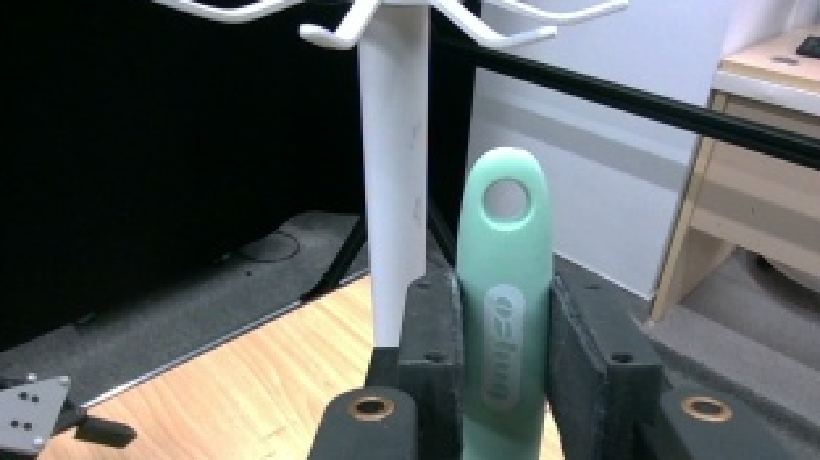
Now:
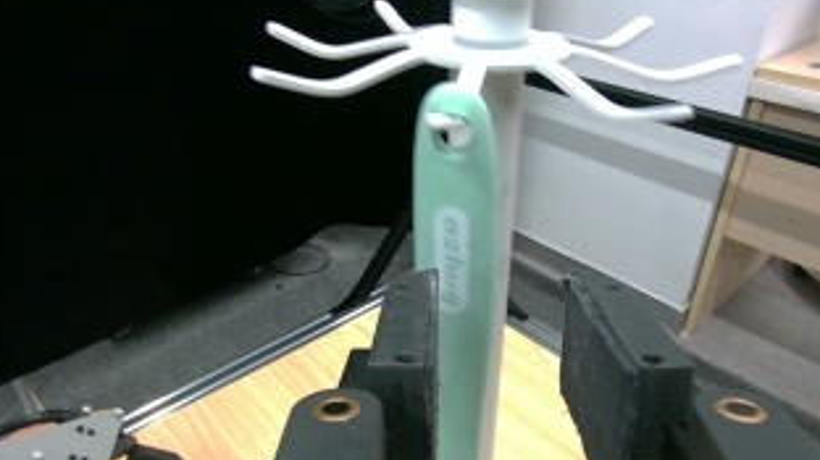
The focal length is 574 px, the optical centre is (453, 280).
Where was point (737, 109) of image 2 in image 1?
[702, 100]
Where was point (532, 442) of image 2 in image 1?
hidden
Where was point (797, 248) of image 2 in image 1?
[759, 238]
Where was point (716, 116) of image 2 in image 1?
[680, 106]
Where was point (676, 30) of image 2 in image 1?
[644, 21]
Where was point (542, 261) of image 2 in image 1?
hidden
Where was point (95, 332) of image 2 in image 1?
[57, 317]
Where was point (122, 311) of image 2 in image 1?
[84, 296]
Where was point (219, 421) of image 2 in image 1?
[175, 397]
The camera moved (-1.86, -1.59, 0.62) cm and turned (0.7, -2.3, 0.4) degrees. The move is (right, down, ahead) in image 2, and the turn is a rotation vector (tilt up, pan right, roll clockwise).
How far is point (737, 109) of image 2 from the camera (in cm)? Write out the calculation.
In image 1: (702, 100)
Lens distortion: small
Without the rotation = (702, 100) rotated by (-0.7, 2.3, -0.4) degrees = (728, 103)
Disparity in x = 728 - 737 = -9 px, too small to triangulate
Estimated depth ≈ 126.7 cm
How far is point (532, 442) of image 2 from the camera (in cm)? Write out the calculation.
In image 1: hidden, so can't triangulate
Estimated depth ≈ 55.9 cm
